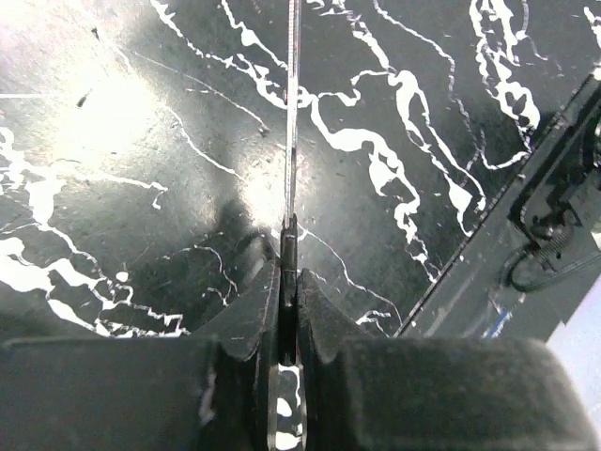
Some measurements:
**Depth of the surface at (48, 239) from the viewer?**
14.9 cm

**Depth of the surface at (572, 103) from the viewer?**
25.9 cm

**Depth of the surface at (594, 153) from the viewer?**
25.3 cm

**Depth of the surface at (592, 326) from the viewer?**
30.2 cm

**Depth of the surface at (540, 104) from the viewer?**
24.7 cm

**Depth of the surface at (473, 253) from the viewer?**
24.3 cm

